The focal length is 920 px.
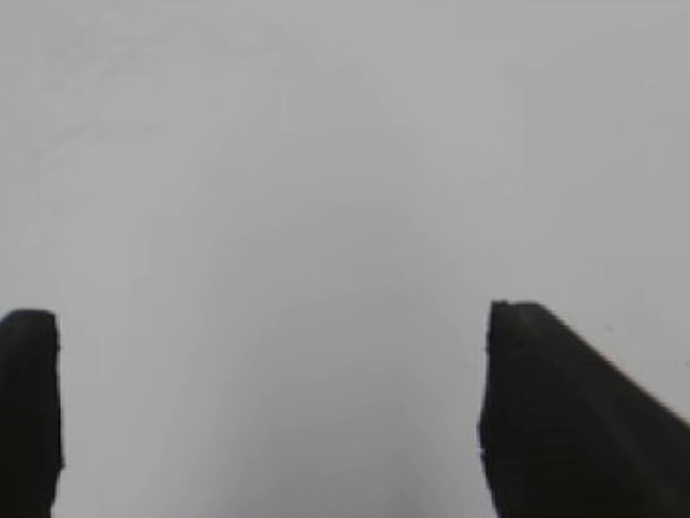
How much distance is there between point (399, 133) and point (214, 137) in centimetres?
8.9

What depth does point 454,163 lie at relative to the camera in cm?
43.7

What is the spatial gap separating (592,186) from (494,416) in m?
0.333

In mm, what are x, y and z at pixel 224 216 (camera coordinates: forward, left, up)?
(411, 54, 19)

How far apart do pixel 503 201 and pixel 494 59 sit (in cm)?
9.0

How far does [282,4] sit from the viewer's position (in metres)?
0.487

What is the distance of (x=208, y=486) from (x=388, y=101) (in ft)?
0.677

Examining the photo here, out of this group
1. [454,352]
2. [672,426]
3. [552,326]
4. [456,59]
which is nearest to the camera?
[672,426]

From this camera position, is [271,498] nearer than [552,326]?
No

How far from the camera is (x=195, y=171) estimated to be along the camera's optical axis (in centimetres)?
42.4

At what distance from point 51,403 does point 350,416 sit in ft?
0.849

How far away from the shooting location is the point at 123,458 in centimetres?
35.1

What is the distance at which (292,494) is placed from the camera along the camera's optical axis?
34.9 centimetres

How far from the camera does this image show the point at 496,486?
12.2 centimetres

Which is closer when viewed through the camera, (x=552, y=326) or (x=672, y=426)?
(x=672, y=426)

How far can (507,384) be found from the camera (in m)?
0.114

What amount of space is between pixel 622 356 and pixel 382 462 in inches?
4.30

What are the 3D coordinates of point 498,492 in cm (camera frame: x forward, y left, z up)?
(12.1, -1.9, -2.9)

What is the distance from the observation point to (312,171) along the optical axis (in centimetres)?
42.8

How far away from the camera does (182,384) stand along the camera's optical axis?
36.8 cm

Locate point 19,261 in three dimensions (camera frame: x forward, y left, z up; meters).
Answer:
(0.391, 0.139, -0.001)

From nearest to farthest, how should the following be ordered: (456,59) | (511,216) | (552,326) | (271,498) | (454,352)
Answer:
(552,326), (271,498), (454,352), (511,216), (456,59)

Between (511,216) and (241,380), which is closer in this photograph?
(241,380)
